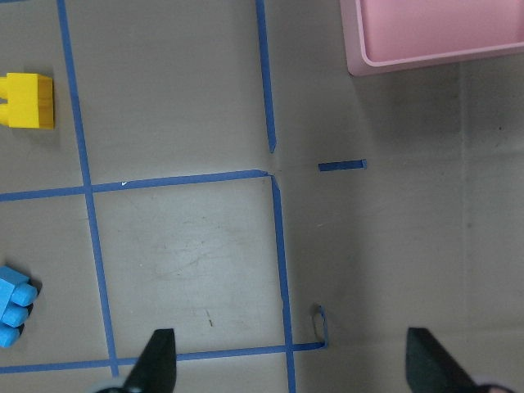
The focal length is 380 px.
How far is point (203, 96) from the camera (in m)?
0.471
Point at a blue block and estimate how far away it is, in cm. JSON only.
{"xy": [12, 306], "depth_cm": 48.2}
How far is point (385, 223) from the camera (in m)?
0.489
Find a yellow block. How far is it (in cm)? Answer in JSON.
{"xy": [29, 99], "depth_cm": 44.3}
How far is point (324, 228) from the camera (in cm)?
49.1
